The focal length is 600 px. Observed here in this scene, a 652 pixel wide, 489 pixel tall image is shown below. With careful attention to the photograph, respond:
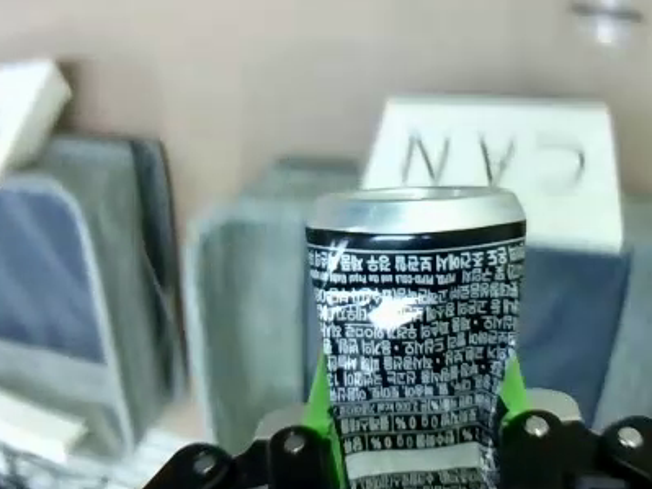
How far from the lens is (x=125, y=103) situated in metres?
0.364

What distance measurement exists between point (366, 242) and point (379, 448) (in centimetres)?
4.3

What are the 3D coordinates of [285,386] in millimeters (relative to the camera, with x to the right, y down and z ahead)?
(-27, 90, 372)

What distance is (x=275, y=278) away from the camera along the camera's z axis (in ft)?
1.139

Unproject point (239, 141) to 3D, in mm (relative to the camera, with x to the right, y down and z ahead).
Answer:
(-52, -61, 351)

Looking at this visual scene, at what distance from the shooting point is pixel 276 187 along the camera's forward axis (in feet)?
0.997

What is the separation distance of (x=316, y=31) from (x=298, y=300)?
15.6 cm

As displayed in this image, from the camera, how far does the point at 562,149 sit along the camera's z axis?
0.883 feet

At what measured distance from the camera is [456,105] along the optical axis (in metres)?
0.300

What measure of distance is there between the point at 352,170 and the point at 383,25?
8.2cm

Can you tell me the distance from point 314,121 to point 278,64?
0.039 m

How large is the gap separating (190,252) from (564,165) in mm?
180

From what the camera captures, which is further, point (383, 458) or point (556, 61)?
point (556, 61)

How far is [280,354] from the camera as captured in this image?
14.32 inches

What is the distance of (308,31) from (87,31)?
156mm

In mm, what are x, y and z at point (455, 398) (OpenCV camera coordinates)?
(25, 31, 115)

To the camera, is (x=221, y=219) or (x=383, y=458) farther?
(x=221, y=219)

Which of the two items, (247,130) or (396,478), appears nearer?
(396,478)

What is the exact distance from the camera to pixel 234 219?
275 millimetres

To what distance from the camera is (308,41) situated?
0.320m

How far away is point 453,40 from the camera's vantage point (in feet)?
0.977
